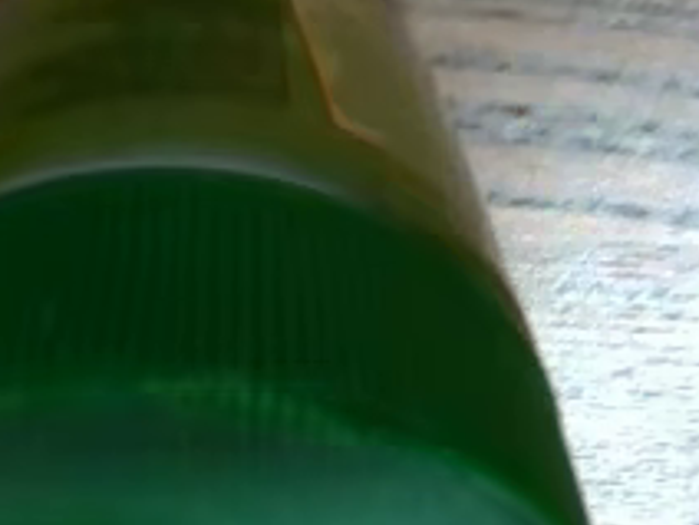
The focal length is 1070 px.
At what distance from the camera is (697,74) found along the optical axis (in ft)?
0.489

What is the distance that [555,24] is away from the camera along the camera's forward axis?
5.61 inches

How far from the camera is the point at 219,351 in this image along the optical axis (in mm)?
65

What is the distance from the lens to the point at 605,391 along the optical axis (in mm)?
182

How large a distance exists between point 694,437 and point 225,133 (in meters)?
0.130

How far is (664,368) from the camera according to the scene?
0.590 ft

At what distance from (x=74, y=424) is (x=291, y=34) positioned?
0.053 meters

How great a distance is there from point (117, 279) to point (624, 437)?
136 millimetres

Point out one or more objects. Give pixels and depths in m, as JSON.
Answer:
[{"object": "green lid", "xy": [173, 490], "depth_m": 0.066}]

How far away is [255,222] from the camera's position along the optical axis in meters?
0.076

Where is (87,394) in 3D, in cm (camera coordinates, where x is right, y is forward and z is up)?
(-1.6, 6.2, -0.8)

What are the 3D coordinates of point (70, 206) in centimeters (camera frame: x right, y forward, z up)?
(-2.0, 7.5, 0.4)

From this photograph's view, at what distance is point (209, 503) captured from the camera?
66 millimetres

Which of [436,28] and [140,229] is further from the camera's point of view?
[436,28]

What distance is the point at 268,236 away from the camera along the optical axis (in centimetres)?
7.5

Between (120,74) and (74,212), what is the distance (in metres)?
0.021
